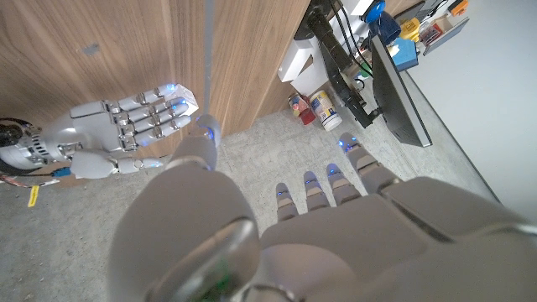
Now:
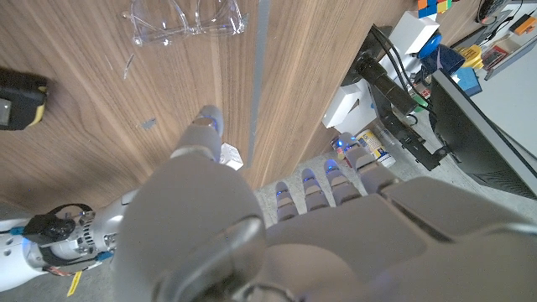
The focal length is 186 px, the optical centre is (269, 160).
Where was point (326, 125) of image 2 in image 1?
[282, 79]
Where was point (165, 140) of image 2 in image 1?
[111, 71]
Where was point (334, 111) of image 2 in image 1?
[288, 65]
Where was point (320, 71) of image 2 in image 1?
[272, 19]
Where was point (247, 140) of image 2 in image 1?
[202, 84]
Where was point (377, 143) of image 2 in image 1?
[328, 103]
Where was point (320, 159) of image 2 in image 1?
[278, 116]
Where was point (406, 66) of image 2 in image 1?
[355, 29]
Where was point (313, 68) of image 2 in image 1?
[265, 15]
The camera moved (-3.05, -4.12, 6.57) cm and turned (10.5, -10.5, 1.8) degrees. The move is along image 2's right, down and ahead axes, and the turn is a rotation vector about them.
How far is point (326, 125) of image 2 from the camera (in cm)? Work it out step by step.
In image 1: (282, 79)
Lens distortion: small, but non-square pixels can throw off triangulation
Depth by eye ≈ 66.5 cm
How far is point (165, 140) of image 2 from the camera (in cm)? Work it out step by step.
In image 1: (111, 71)
Lens distortion: small, but non-square pixels can throw off triangulation
Depth by eye ≈ 38.3 cm
